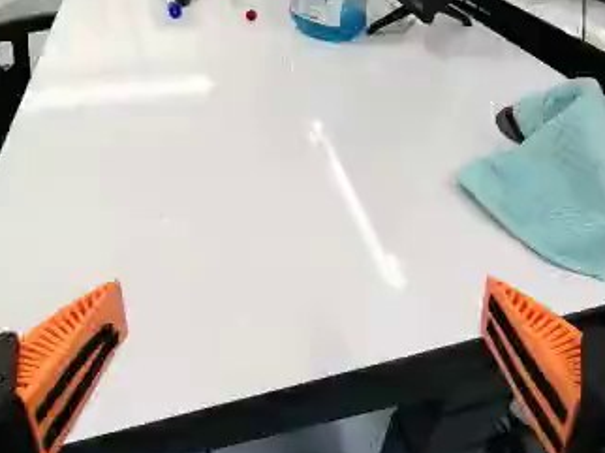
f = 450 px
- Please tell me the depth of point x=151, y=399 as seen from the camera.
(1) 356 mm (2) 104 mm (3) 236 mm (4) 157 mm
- 3
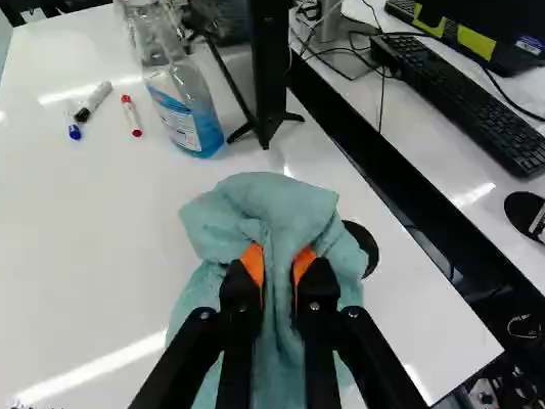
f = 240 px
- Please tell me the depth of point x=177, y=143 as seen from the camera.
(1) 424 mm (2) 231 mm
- 1
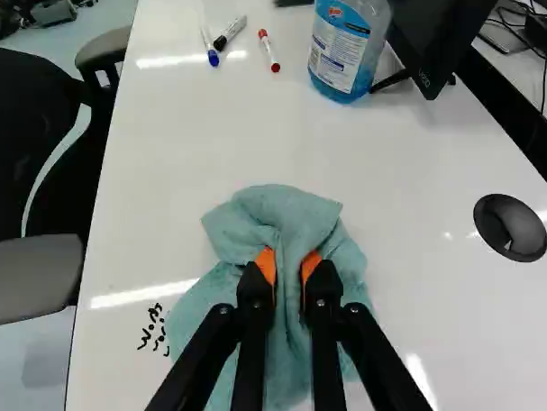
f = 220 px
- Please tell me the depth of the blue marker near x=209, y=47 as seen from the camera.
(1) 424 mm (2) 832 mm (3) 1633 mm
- 1
